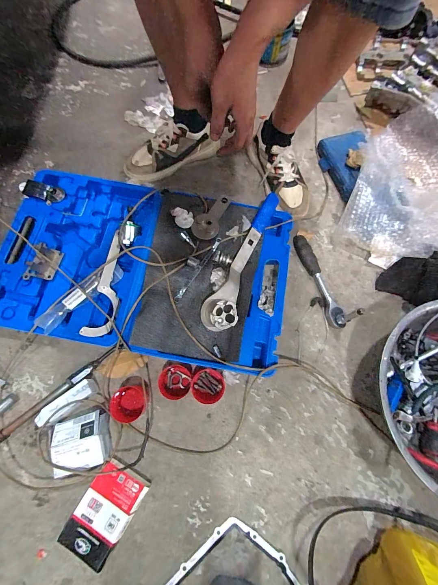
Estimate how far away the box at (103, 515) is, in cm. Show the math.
Edge pixels: (130, 469), (77, 557)
True size parallel to the image plane ~ 19.0 cm
Size in pixels = sqrt((130 - 77)**2 + (557 - 469)**2) = 103 px
Focal length ~ 250 px
Distance = focal length * true size / size in pixels = 250 * 19.0 / 103 = 46.1 cm
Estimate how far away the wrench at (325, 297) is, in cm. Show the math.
Edge pixels: (294, 237), (359, 316)
True size parallel to the image plane ~ 24.2 cm
Size in pixels = sqrt((359 - 294)**2 + (316 - 237)**2) = 102 px
Distance = focal length * true size / size in pixels = 250 * 24.2 / 102 = 59.3 cm
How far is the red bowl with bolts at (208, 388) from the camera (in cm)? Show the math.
Edge pixels: (208, 368), (208, 405)
True size parallel to the image plane ~ 7.7 cm
Size in pixels = 405 - 368 = 37 px
Distance = focal length * true size / size in pixels = 250 * 7.7 / 37 = 52.0 cm
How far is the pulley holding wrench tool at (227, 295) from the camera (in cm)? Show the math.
Edge pixels: (269, 194), (221, 330)
True size parallel to the image plane ~ 32.0 cm
Size in pixels = sqrt((269 - 221)**2 + (330 - 194)**2) = 144 px
Distance = focal length * true size / size in pixels = 250 * 32.0 / 144 = 55.6 cm
